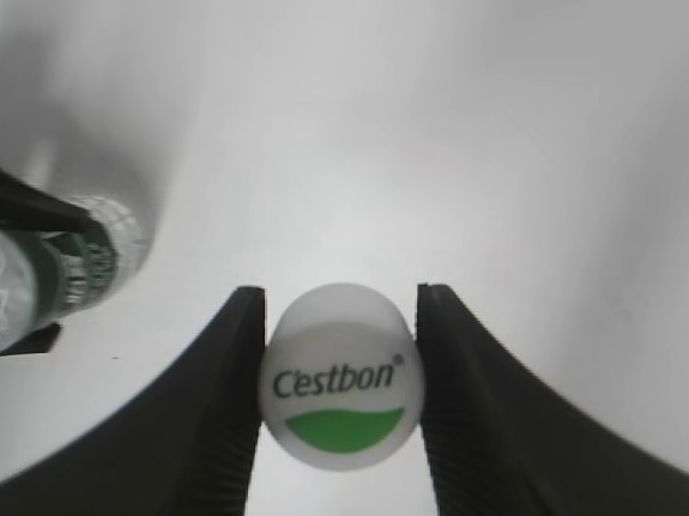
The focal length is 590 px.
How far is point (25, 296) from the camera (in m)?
0.220
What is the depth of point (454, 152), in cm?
27.7
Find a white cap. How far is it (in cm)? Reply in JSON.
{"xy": [343, 394], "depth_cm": 10.2}
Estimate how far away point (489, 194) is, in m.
0.277
